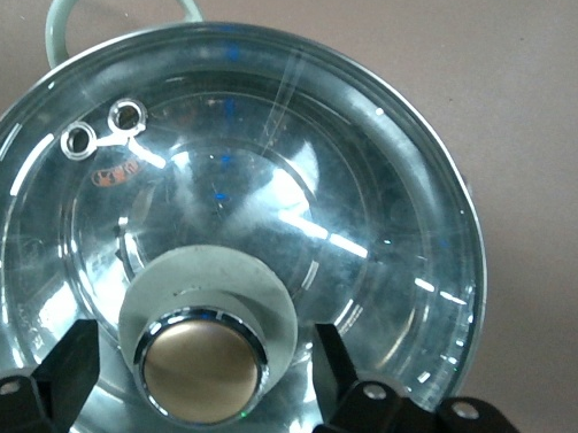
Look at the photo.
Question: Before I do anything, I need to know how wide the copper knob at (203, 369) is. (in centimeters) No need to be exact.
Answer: 4cm

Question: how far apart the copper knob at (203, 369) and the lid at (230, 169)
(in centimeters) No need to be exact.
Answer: 12cm

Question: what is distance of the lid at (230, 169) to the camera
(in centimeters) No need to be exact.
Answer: 24cm

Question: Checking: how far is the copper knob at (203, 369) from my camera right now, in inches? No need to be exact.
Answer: 6in

